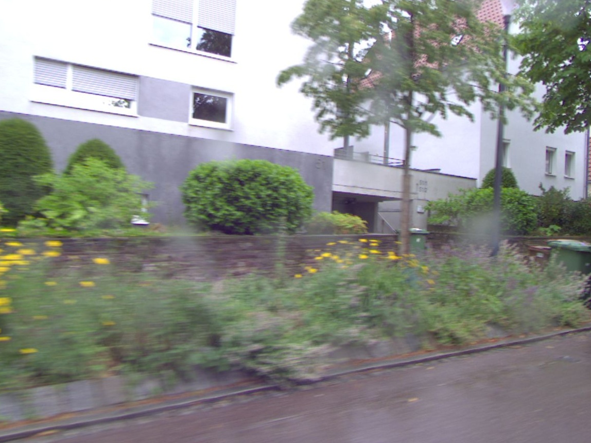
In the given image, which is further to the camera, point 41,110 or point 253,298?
point 41,110

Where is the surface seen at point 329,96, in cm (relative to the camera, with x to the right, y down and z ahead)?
(49, -180, 769)

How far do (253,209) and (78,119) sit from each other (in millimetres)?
5206

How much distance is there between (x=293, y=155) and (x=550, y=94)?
25.3 ft

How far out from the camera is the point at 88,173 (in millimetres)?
8537

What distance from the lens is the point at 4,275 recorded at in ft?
13.9

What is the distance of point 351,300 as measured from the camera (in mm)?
5306

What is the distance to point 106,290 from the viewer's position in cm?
457

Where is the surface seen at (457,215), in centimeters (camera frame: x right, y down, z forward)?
(564, -23, 1866)

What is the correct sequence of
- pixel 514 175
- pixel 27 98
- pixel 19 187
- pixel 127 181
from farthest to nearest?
pixel 514 175 → pixel 27 98 → pixel 127 181 → pixel 19 187

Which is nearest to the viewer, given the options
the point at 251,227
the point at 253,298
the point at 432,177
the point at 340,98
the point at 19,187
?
the point at 253,298

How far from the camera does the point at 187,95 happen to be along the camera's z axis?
13682mm

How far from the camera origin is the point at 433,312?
6.32m

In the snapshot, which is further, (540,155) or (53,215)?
(540,155)

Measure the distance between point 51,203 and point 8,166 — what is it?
107cm

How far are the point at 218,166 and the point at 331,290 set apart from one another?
559 centimetres

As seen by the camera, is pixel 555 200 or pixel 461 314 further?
pixel 555 200

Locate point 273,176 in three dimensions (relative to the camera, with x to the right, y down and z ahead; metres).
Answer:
(-0.48, -0.91, 10.74)

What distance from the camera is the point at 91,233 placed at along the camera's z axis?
8.02 metres

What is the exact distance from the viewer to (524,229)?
16931mm

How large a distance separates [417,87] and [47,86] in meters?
9.25

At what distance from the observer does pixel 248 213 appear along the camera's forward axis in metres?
10.5

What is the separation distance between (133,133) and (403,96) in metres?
7.82
